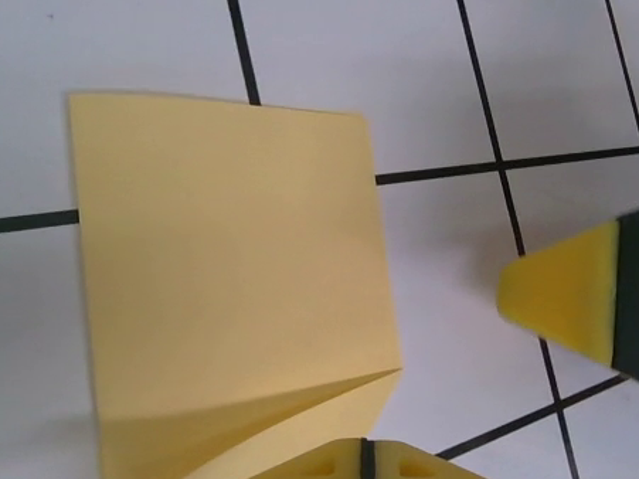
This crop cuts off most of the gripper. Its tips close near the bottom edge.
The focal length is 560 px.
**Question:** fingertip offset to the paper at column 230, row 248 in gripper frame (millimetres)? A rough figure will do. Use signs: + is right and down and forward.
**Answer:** [-42, 0, 86]

